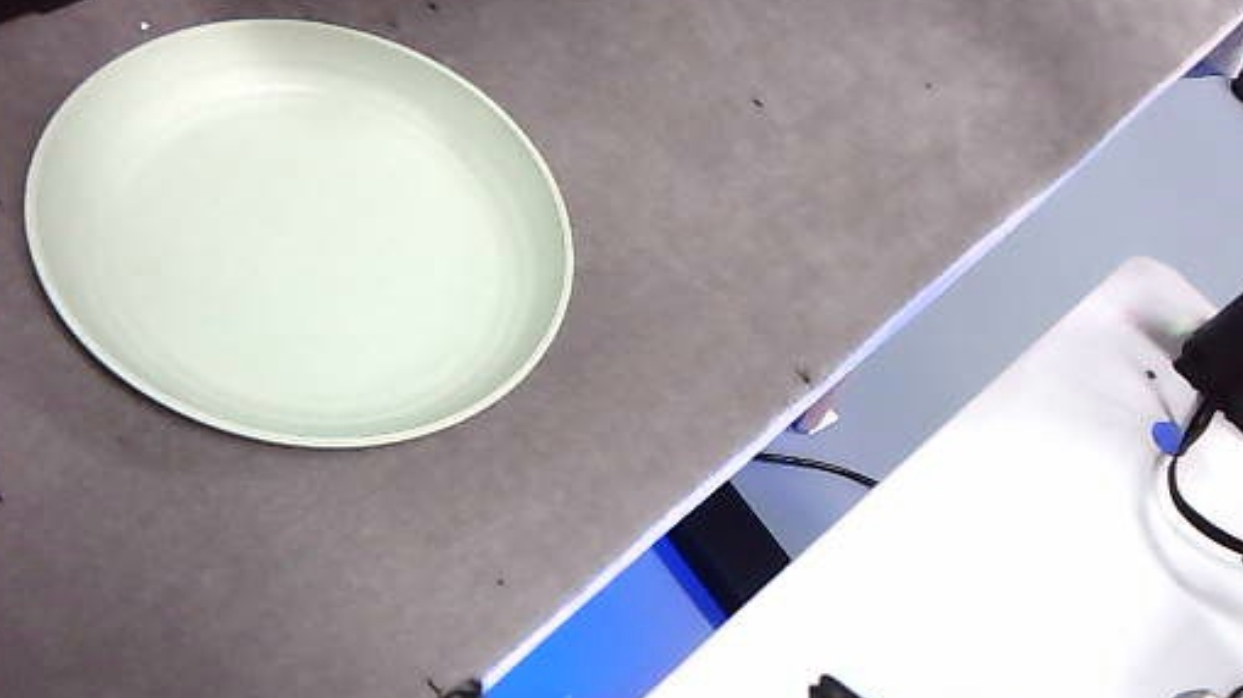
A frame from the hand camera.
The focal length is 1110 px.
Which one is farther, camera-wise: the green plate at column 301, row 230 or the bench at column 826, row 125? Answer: the bench
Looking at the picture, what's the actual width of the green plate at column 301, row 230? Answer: roughly 20.0 cm
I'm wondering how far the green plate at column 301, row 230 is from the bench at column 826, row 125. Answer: roughly 27.8 cm
